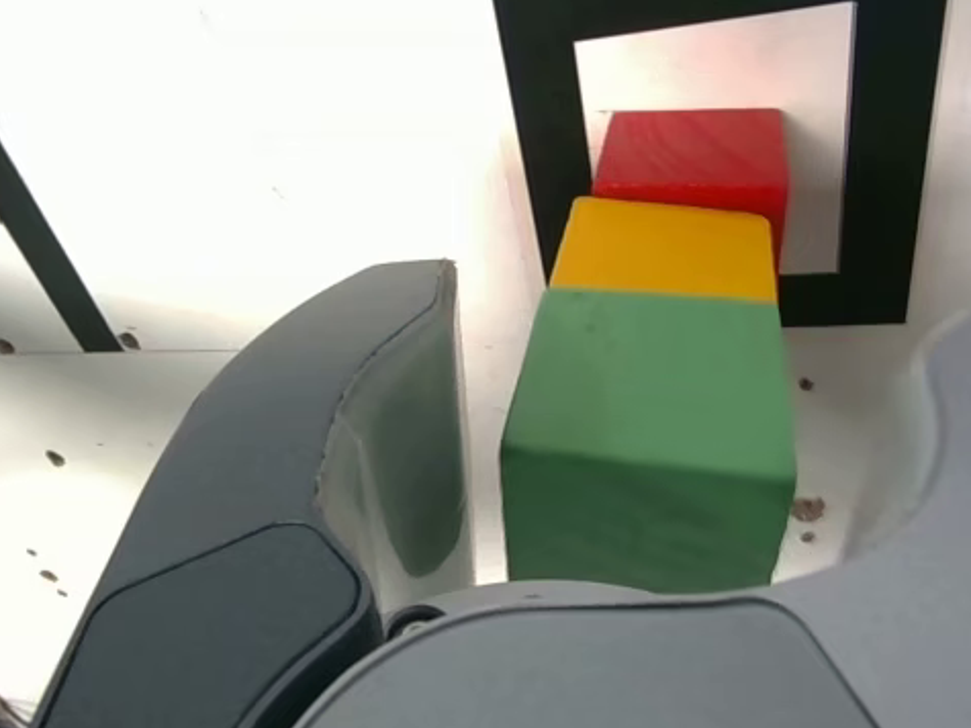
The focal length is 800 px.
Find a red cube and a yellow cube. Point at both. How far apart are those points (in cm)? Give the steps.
Red cube: pixel (708, 158), depth ≈ 17.5 cm
Yellow cube: pixel (622, 244), depth ≈ 15.6 cm
Gap across the image ≈ 3.1 cm
Depth gap = 17.5 - 15.6 = 1.9 cm
Straight-line distance = sqrt(gap across the image^2 + depth gap^2) = sqrt(3.1^2 + 1.9^2) = 3.6 cm
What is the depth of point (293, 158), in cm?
23.4
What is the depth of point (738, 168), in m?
0.170
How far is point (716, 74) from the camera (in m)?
0.189
